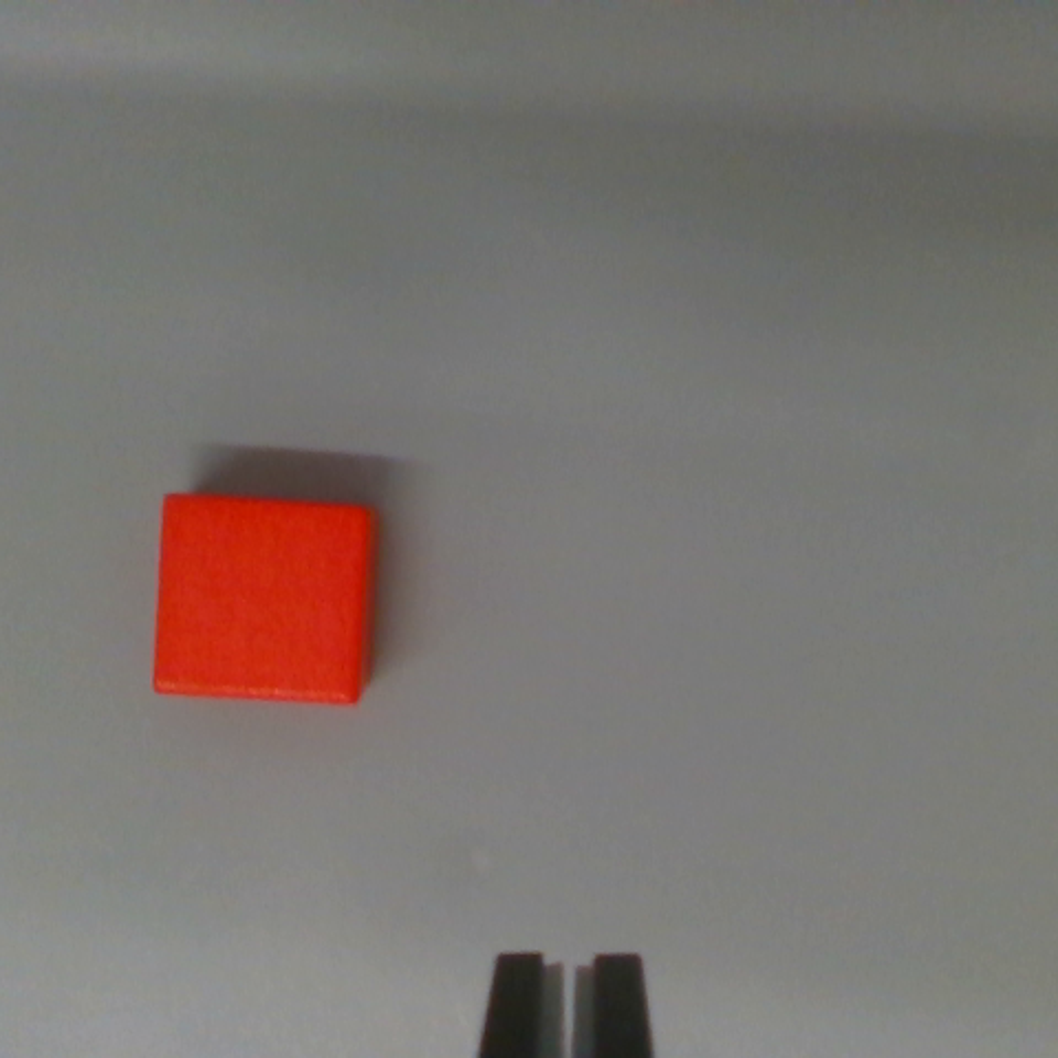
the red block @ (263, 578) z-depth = 0.293 meters
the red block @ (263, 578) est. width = 0.044 meters
